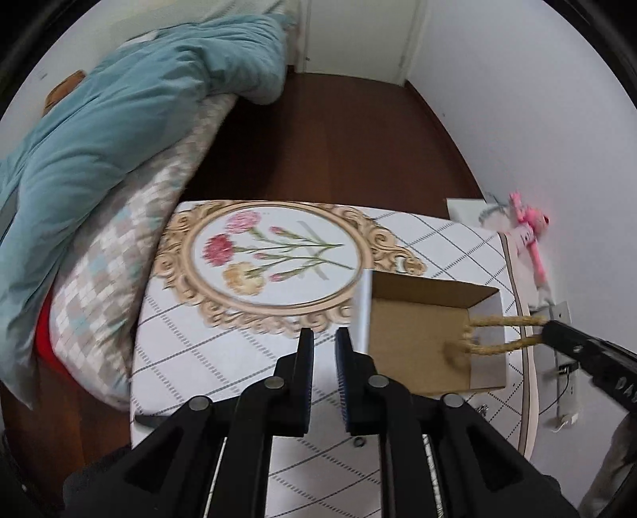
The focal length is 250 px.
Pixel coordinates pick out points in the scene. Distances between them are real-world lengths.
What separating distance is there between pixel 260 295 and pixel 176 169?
0.301 meters

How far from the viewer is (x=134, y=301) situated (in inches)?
11.07

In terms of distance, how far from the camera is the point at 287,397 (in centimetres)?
7.3

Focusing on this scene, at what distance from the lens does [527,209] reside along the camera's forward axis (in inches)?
23.79

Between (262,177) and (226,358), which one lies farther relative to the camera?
(262,177)

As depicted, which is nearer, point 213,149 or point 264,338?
point 264,338

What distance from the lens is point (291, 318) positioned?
0.275 m

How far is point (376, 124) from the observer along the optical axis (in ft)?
3.991

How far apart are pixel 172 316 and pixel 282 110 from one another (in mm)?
1373

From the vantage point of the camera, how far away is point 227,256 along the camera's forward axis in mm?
300

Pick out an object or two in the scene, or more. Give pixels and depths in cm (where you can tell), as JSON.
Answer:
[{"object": "tan braided cord", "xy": [509, 320]}, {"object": "box", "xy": [414, 342], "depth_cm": 27.2}]

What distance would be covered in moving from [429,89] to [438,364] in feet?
5.975

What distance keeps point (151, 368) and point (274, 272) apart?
20.0cm

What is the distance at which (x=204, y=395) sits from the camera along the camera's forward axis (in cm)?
22.6

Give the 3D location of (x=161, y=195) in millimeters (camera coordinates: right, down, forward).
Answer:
(-267, -127, 334)

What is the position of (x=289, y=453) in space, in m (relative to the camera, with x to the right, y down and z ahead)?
(-0.033, 0.197, 0.209)

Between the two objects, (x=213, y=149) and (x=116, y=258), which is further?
(x=213, y=149)

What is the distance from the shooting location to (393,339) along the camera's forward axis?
0.273 metres
